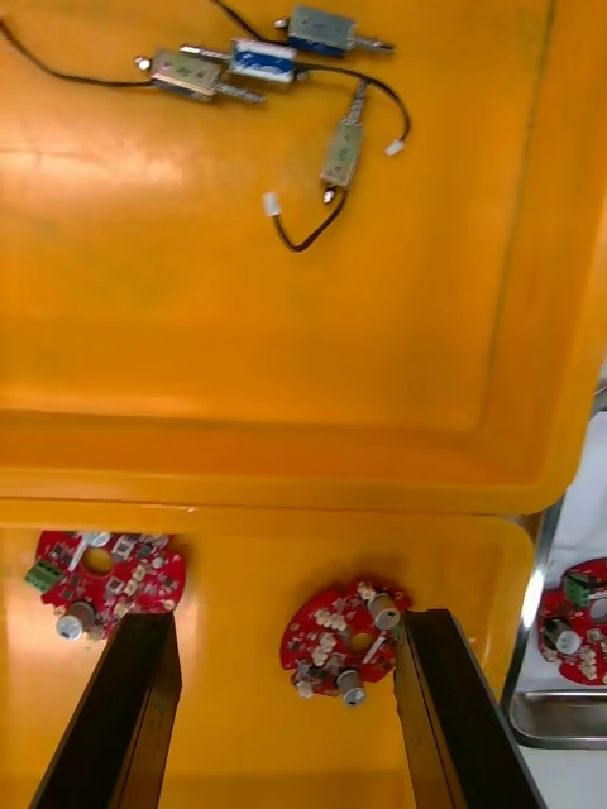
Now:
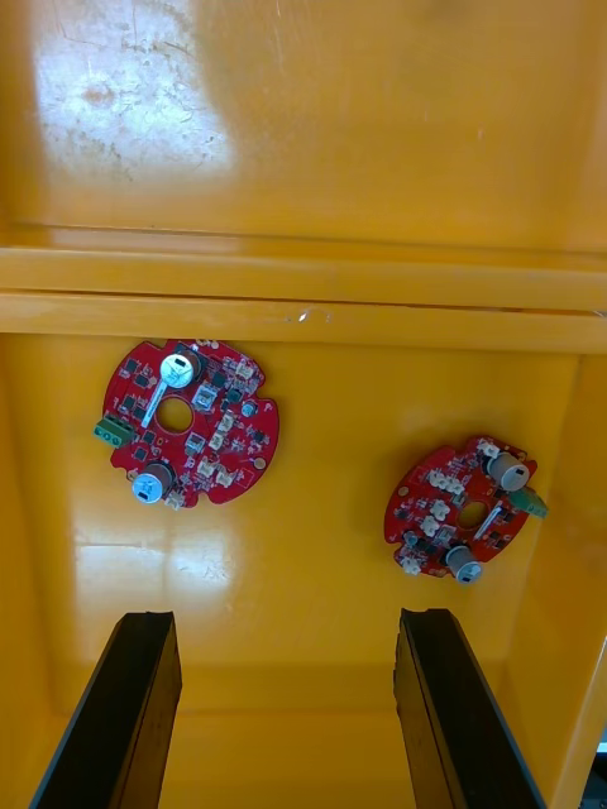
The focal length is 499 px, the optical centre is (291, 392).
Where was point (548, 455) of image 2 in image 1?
[424, 591]
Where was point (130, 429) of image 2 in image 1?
[58, 573]
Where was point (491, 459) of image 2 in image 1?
[369, 601]
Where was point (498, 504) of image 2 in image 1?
[382, 634]
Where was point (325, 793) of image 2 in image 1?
out of view
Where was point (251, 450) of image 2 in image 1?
[161, 593]
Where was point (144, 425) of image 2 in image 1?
[71, 569]
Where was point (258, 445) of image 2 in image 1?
[168, 589]
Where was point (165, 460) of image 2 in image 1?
[88, 599]
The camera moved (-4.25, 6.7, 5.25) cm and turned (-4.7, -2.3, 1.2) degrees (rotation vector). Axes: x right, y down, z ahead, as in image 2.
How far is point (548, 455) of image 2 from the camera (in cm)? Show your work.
Same point in image 1: (424, 591)
Lens distortion: small
With the camera's turn undone = (424, 591) rotated by (4.7, 2.3, -1.2) degrees = (445, 544)
Disparity in x = 445 - 548 = -103 px
Pixels from centre = 445 - 291 = 154 px
Depth = (focal length × move right - pixels from centre × move ahead) / disparity = (499 × (-4.25) - 154 × 5.25) / (-103) = (-2120.75 - 808.5) / (-103) = -2929.25 / (-103) = 28.4 cm
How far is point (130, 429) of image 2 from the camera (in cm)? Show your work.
Same point in image 1: (58, 573)
Lens distortion: small
With the camera's turn undone = (58, 573) rotated by (4.7, 2.3, -1.2) degrees = (91, 530)
Disparity in y = 530 - 429 = 101 px
Pixels from centre = 530 - 392 = 138 px
Depth = (focal length × move down - pixels from centre × move ahead) / disparity = (499 × 6.7 - 138 × 5.25) / 101 = (3343.3 - 724.5) / 101 = 2618.8 / 101 = 25.9 cm
